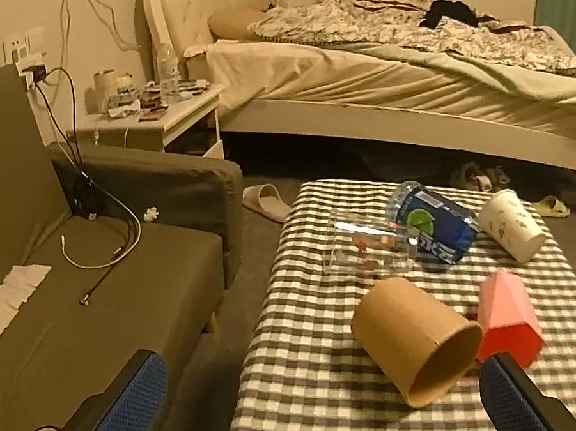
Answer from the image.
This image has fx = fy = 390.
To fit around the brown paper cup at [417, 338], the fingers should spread 7.2 centimetres.
